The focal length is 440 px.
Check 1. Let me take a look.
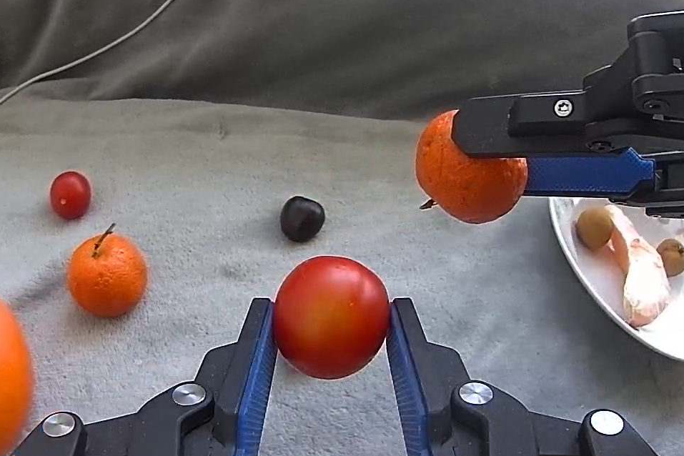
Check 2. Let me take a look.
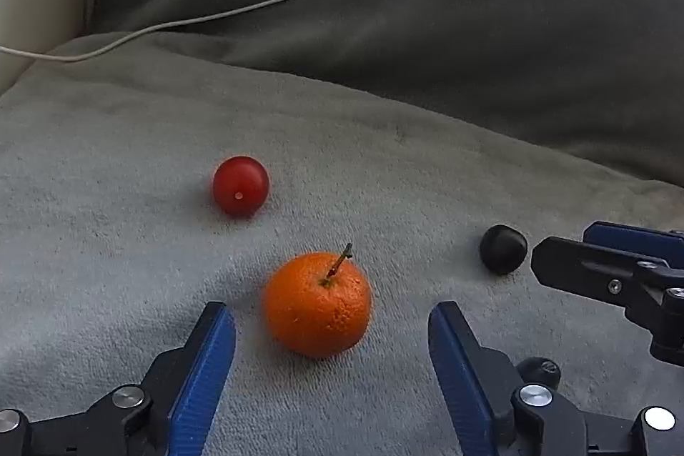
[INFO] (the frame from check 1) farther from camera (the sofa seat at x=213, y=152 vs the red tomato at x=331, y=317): The sofa seat
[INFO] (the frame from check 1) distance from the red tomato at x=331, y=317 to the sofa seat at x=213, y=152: 0.190 meters
